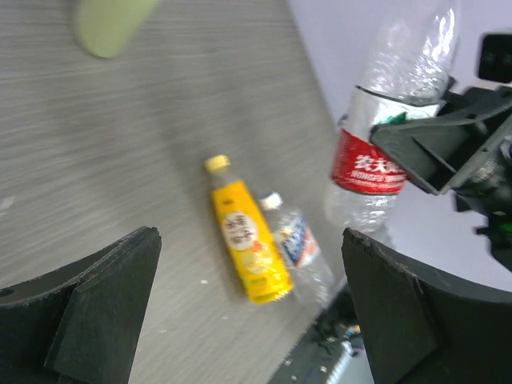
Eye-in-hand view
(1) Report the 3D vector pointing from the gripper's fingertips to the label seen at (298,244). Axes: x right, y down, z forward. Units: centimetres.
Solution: (6.6, 5.9, 33.2)
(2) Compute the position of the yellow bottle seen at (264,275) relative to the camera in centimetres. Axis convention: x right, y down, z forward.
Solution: (1.0, 11.0, 42.3)
